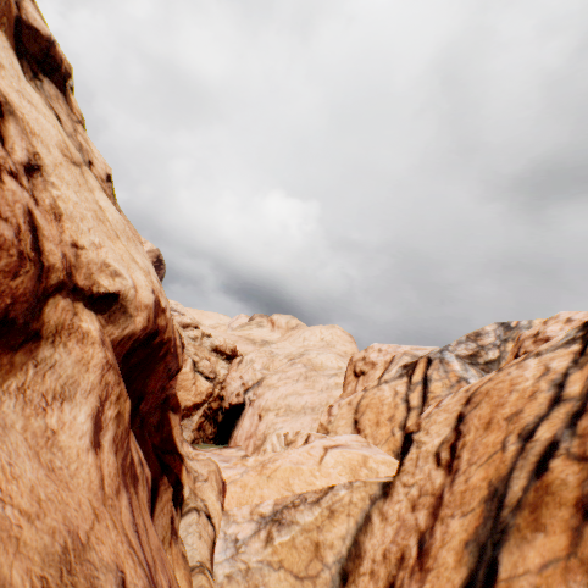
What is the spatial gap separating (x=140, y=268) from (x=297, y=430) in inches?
862

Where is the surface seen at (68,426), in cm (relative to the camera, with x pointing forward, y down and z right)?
(441, 144, -246)

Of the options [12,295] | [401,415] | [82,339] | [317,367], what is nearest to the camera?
[12,295]

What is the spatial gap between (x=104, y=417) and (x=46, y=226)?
2535 millimetres

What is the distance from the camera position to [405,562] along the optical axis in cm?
1013

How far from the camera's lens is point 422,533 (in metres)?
10.3

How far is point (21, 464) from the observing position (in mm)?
3400

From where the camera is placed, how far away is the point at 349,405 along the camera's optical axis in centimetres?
2599

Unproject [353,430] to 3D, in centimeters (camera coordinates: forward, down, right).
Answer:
(2426, 823, 363)

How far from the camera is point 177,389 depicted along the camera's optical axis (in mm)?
35989

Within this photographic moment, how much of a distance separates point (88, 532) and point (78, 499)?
1.20 ft

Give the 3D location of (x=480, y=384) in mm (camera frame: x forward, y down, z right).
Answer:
(13411, 3068, 6358)

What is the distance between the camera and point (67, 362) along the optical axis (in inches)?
185

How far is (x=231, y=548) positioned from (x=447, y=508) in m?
7.77

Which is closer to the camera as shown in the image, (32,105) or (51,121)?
(32,105)

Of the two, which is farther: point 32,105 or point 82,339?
point 32,105

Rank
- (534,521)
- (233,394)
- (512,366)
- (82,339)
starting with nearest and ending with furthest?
(82,339) < (534,521) < (512,366) < (233,394)

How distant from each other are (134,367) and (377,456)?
16.0m

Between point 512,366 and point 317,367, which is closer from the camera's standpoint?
point 512,366

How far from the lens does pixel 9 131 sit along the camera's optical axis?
197 inches

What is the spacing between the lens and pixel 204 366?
38.9 metres

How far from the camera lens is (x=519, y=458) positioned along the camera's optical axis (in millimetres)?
8300

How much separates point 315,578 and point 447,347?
48.1 feet
